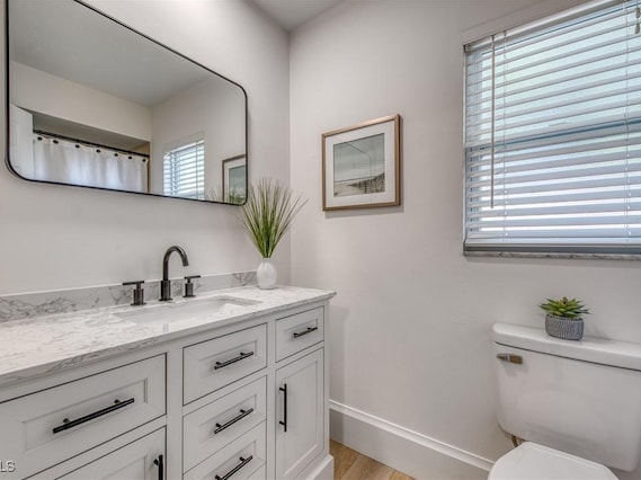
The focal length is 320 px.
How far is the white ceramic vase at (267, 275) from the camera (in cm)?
167.6
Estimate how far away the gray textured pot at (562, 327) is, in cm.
113.0
